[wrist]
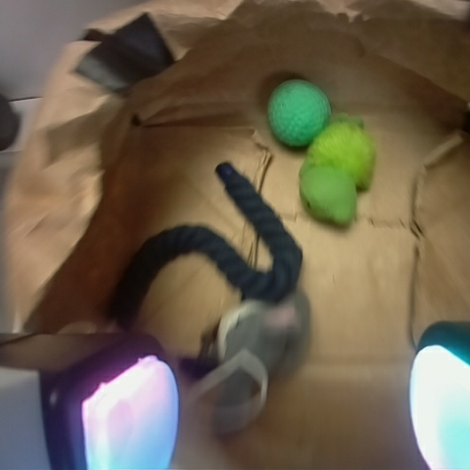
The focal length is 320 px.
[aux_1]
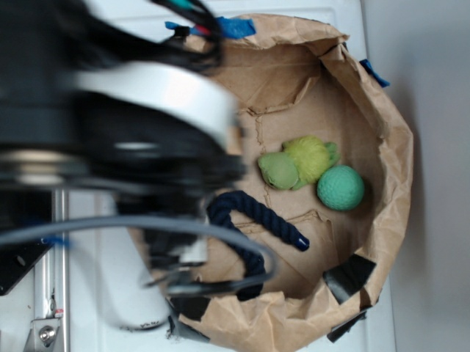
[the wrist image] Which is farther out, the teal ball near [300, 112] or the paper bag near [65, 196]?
teal ball

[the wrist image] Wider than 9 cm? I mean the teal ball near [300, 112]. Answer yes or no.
No

